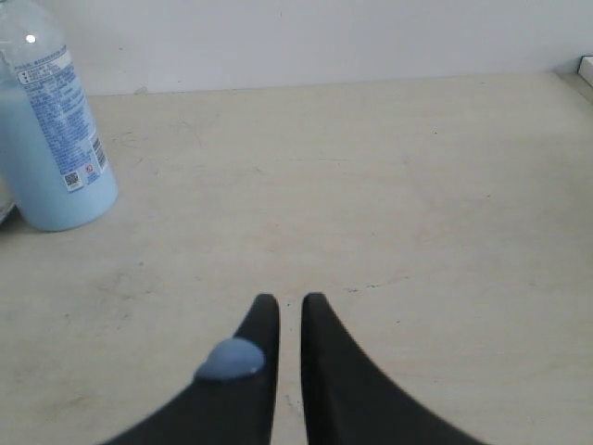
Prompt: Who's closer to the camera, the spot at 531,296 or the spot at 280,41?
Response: the spot at 531,296

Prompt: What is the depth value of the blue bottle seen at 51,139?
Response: 25 cm

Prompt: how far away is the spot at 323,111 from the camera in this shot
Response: 41 cm

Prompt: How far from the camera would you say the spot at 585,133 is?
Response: 35 cm

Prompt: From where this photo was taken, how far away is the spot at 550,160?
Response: 32 cm

